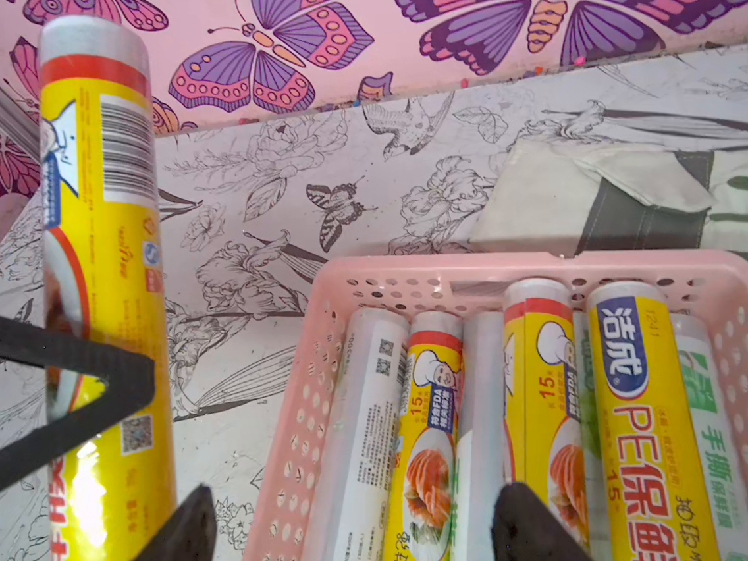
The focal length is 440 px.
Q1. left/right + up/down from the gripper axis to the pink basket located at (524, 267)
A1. The gripper should go 10.1 centimetres right and 3.9 centimetres down.

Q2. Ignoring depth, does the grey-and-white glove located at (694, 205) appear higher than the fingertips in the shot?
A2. Yes.

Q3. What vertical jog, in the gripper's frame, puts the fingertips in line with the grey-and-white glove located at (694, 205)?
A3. Move 2.8 centimetres down.

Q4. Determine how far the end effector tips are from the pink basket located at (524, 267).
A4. 21.1 centimetres from the fingertips.

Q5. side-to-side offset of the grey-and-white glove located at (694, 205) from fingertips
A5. About 25.0 centimetres right.

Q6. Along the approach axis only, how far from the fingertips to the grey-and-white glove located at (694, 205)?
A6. Roughly 25.3 centimetres ahead of the tips.

